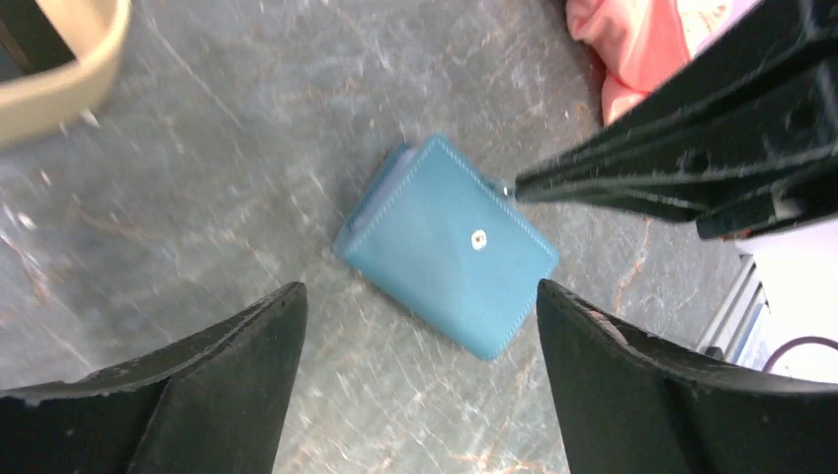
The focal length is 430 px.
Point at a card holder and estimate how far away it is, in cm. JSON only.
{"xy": [435, 239], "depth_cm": 20.3}
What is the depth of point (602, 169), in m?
0.169
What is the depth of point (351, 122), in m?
0.222
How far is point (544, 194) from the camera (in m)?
0.193
